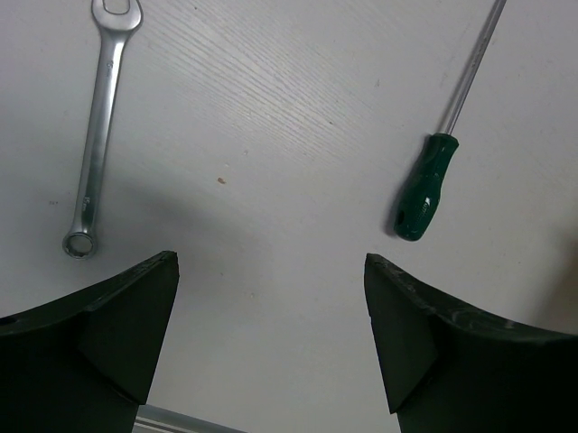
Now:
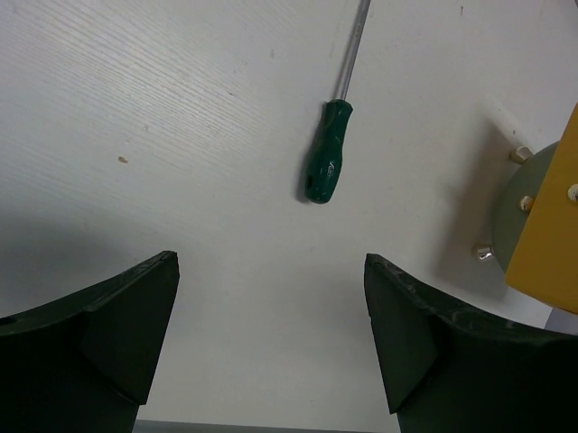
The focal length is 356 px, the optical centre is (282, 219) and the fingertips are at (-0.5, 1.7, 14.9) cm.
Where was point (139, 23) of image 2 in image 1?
[252, 53]
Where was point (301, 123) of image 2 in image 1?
[399, 154]
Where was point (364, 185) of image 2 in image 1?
[461, 225]
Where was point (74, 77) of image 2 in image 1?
[189, 103]
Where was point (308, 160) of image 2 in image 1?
[402, 194]
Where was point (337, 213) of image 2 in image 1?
[427, 252]
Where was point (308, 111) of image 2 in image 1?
[408, 143]
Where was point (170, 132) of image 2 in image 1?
[267, 157]
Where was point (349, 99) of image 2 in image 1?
[455, 134]
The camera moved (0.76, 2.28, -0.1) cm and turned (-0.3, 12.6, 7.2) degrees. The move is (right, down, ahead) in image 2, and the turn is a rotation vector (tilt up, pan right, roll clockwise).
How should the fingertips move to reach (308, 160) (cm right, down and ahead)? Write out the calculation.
Same point in image 1: (402, 194)
Lens distortion: small
Without the rotation = (402, 194) rotated by (0.3, -12.6, -7.2) degrees = (316, 184)
Parallax in y = 184 - 160 = 24 px
Pixels from centre = 184 - 219 = -35 px
Depth = (focal length * move down - pixels from centre * move ahead) / parallax = (356 * 2.28 - (-35) * (-0.1)) / 24 = (811.68 - 3.5) / 24 = 808.18 / 24 = 33.7 cm
Right of the camera = (x - centre x) * depth / focal length = (308 - 282) * 33.7 / 356 = 2.5 cm
Down from the camera = (y - centre y) * depth / focal length = (160 - 219) * 33.7 / 356 = -5.6 cm
Offset = (right, down, depth) - fingertips = (2.5, -5.6, 33.7) - (-0.5, 1.7, 14.9) = (3.0, -7.3, 18.8) cm
Would closing now pinch that exact spot? no
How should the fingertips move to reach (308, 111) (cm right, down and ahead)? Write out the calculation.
Same point in image 1: (408, 143)
Lens distortion: small
Without the rotation = (408, 143) rotated by (0.3, -12.6, -7.2) degrees = (315, 135)
Parallax in y = 135 - 111 = 24 px
Pixels from centre = 135 - 219 = -84 px
Depth = (focal length * move down - pixels from centre * move ahead) / parallax = (356 * 2.28 - (-84) * (-0.1)) / 24 = (811.68 - 8.4) / 24 = 803.28 / 24 = 33.5 cm
Right of the camera = (x - centre x) * depth / focal length = (308 - 282) * 33.5 / 356 = 2.4 cm
Down from the camera = (y - centre y) * depth / focal length = (111 - 219) * 33.5 / 356 = -10.2 cm
Offset = (right, down, depth) - fingertips = (2.4, -10.2, 33.5) - (-0.5, 1.7, 14.9) = (2.9, -11.9, 18.6) cm
Would closing now pinch that exact spot? no
